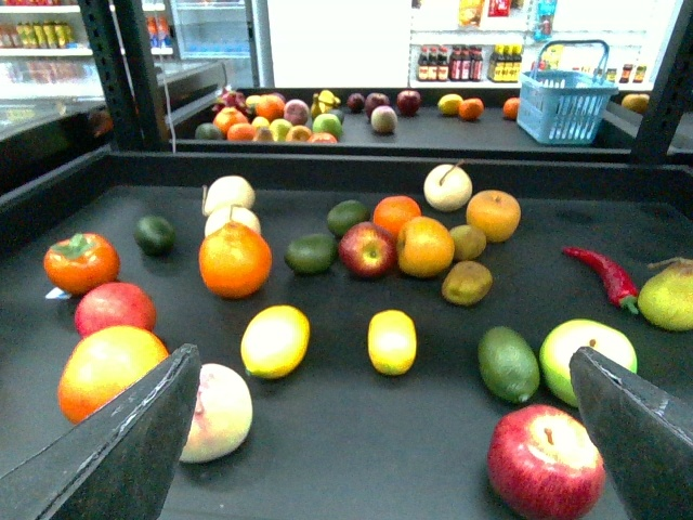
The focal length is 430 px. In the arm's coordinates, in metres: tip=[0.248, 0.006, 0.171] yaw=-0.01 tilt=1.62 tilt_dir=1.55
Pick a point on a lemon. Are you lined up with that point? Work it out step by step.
Lemon: pixel (275, 340)
Spot straight below the gripper: below the image
Offset right in the image ≈ -0.092 m
Offset up in the image ≈ 0.302 m
Image right, in the arm's axes = (cos(yaw), sin(yaw)) = (cos(-0.01), sin(-0.01)) = (1.000, -0.010)
Image up, in the arm's axes = (-sin(yaw), cos(yaw)) = (0.010, 1.000)
Move = offset right * image right + offset up * image up = -0.092 * (1.000, -0.010) + 0.302 * (0.010, 1.000) = (-0.089, 0.303) m
Target = tip + move = (0.248, 0.006) + (-0.089, 0.303) = (0.159, 0.309) m
Distance to move = sqrt((-0.089)^2 + 0.303^2) = 0.316 m
Lined up (within 0.02 m)? 0.316 >= 0.02, so no
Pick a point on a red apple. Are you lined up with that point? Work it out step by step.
Red apple: pixel (545, 464)
Spot straight below the gripper: below the image
Offset right in the image ≈ 0.131 m
Offset up in the image ≈ 0.132 m
Image right, in the arm's axes = (cos(yaw), sin(yaw)) = (cos(-0.01), sin(-0.01)) = (1.000, -0.010)
Image up, in the arm's axes = (-sin(yaw), cos(yaw)) = (0.010, 1.000)
Move = offset right * image right + offset up * image up = 0.131 * (1.000, -0.010) + 0.132 * (0.010, 1.000) = (0.132, 0.131) m
Target = tip + move = (0.248, 0.006) + (0.132, 0.131) = (0.380, 0.137) m
Distance to move = sqrt(0.132^2 + 0.131^2) = 0.186 m
Lined up (within 0.02 m)? 0.186 >= 0.02, so no
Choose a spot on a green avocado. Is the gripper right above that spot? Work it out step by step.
Green avocado: pixel (508, 363)
Spot straight below the gripper: below the image
Offset right in the image ≈ 0.151 m
Offset up in the image ≈ 0.269 m
Image right, in the arm's axes = (cos(yaw), sin(yaw)) = (cos(-0.01), sin(-0.01)) = (1.000, -0.010)
Image up, in the arm's axes = (-sin(yaw), cos(yaw)) = (0.010, 1.000)
Move = offset right * image right + offset up * image up = 0.151 * (1.000, -0.010) + 0.269 * (0.010, 1.000) = (0.154, 0.267) m
Target = tip + move = (0.248, 0.006) + (0.154, 0.267) = (0.402, 0.273) m
Distance to move = sqrt(0.154^2 + 0.267^2) = 0.308 m
Lined up (within 0.02 m)? 0.308 >= 0.02, so no
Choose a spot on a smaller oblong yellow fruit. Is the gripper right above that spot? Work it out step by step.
Smaller oblong yellow fruit: pixel (392, 342)
Spot straight below the gripper: below the image
Offset right in the image ≈ 0.036 m
Offset up in the image ≈ 0.304 m
Image right, in the arm's axes = (cos(yaw), sin(yaw)) = (cos(-0.01), sin(-0.01)) = (1.000, -0.010)
Image up, in the arm's axes = (-sin(yaw), cos(yaw)) = (0.010, 1.000)
Move = offset right * image right + offset up * image up = 0.036 * (1.000, -0.010) + 0.304 * (0.010, 1.000) = (0.039, 0.304) m
Target = tip + move = (0.248, 0.006) + (0.039, 0.304) = (0.287, 0.310) m
Distance to move = sqrt(0.039^2 + 0.304^2) = 0.306 m
Lined up (within 0.02 m)? 0.306 >= 0.02, so no
